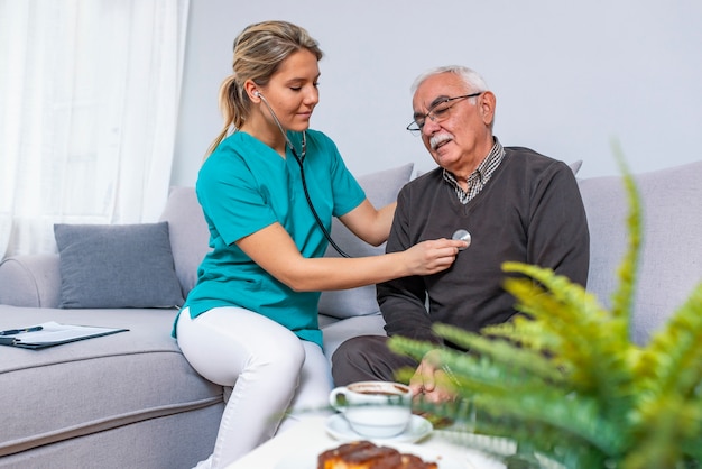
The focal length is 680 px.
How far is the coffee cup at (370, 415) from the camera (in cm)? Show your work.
Edge pixels: (329, 401), (410, 401)
True size ≈ 11.0 cm
Size in pixels = 410 − 329 = 81 px
Depth = focal length × true size / size in pixels = 680 × 11.0 / 81 = 92.3 cm
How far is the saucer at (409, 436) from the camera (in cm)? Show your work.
Edge pixels: (325, 429), (433, 429)
True size ≈ 15.0 cm
Size in pixels = 433 − 325 = 108 px
Depth = focal length × true size / size in pixels = 680 × 15.0 / 108 = 94.4 cm
